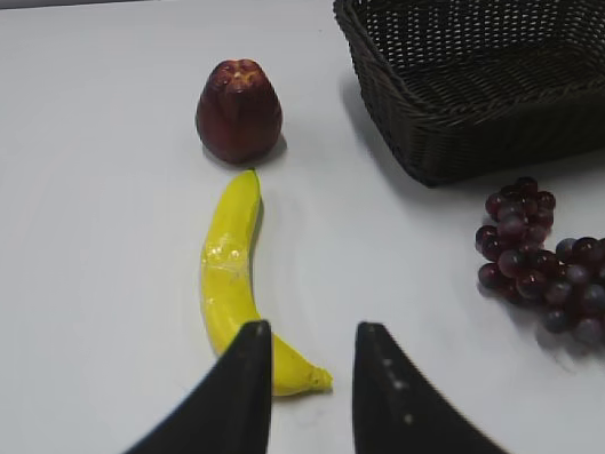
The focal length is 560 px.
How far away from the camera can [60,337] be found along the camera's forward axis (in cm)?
38.4

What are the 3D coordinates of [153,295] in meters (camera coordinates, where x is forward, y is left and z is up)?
(0.405, 0.107, -0.049)

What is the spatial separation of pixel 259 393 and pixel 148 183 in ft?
1.32

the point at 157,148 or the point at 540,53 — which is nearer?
the point at 157,148

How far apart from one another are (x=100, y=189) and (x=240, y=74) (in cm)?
15.2

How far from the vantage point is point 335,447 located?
340mm

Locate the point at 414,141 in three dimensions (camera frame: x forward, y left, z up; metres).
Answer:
(0.424, -0.085, 0.065)

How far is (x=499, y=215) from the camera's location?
1.370 feet

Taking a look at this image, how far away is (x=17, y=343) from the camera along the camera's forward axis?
38.1 cm

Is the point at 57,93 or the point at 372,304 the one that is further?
the point at 57,93

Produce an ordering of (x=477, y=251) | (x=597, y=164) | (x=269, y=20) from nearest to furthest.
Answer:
(x=477, y=251) → (x=597, y=164) → (x=269, y=20)

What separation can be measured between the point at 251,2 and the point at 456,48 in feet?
0.82

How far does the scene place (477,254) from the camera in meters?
0.43

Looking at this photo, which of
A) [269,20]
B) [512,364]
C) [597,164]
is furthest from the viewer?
[269,20]

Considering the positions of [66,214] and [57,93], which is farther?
[57,93]

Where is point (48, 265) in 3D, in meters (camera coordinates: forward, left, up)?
(0.420, 0.189, -0.029)

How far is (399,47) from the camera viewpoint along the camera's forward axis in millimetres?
544

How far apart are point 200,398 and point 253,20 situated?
2.000ft

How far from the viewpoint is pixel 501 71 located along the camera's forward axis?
0.57 meters

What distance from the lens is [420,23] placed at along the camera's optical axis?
0.54 m

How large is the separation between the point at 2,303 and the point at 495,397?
1.116 feet

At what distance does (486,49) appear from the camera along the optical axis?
57.8 centimetres

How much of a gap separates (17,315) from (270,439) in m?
0.20
